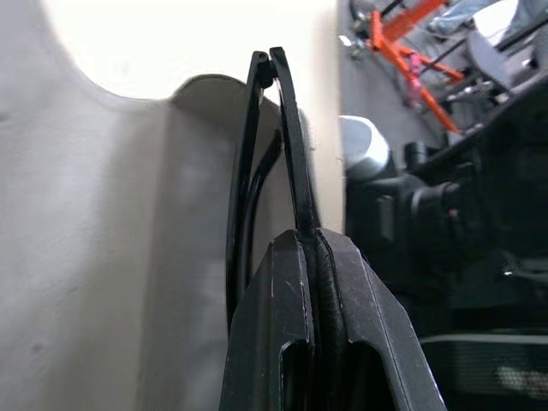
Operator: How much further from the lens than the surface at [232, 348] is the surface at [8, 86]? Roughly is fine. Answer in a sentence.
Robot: Behind the surface at [232, 348], at a greater camera distance, sits the surface at [8, 86], by 5 centimeters.
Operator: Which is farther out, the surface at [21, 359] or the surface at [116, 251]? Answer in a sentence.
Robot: Between the surface at [21, 359] and the surface at [116, 251], the object deeper in the scene is the surface at [116, 251].
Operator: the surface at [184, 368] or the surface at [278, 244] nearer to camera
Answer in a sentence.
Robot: Out of the surface at [184, 368] and the surface at [278, 244], closest to the camera is the surface at [278, 244].
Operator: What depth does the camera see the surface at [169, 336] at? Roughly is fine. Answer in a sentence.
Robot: The z-distance from the camera to the surface at [169, 336] is 11 centimeters.
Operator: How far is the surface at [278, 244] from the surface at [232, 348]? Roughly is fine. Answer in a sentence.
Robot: As the crow flies, the surface at [278, 244] to the surface at [232, 348] is 3 centimeters.
